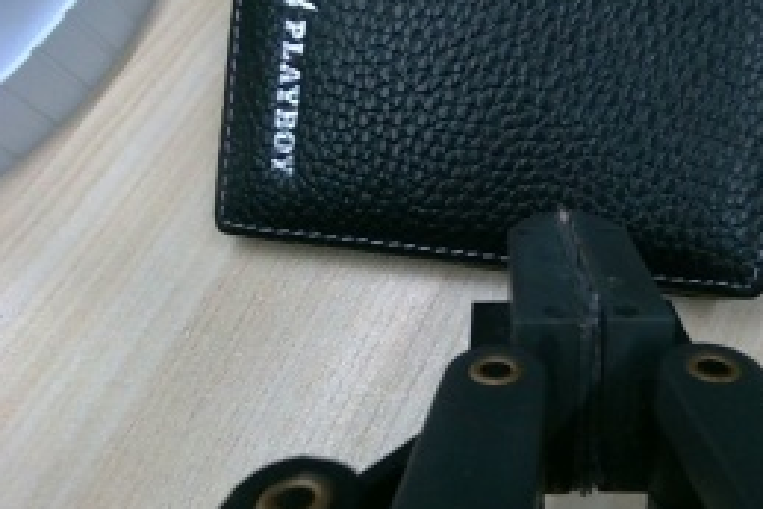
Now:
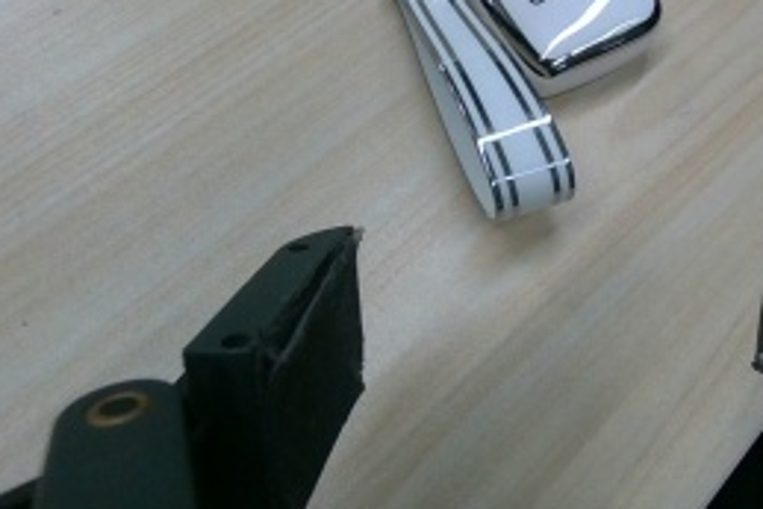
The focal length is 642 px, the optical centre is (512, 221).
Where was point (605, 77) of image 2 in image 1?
out of view
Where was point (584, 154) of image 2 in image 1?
out of view
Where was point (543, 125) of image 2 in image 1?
out of view
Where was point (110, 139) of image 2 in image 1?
out of view
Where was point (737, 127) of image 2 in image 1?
out of view
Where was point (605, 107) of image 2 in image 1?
out of view
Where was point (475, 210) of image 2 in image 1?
out of view
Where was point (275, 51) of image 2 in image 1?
out of view
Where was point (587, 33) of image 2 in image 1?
out of view
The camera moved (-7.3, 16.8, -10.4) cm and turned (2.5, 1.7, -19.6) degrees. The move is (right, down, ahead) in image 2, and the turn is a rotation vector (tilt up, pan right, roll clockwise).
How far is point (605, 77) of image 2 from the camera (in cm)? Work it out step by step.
Match in image 1: out of view, so can't triangulate
Depth ≈ 16.1 cm
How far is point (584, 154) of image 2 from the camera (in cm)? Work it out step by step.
Match in image 1: out of view, so can't triangulate
Depth ≈ 15.1 cm
